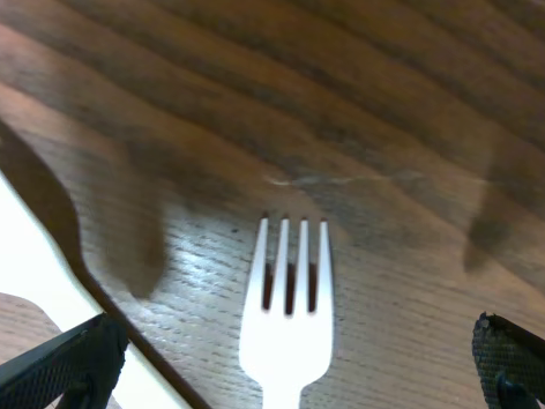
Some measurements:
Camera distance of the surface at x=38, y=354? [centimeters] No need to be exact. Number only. 7
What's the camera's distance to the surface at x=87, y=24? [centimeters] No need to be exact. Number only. 8
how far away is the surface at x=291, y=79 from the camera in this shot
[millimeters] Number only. 85
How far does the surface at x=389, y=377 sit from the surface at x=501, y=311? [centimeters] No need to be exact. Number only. 4
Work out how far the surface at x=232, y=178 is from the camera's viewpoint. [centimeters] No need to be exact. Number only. 9
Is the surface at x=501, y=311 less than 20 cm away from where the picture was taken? yes
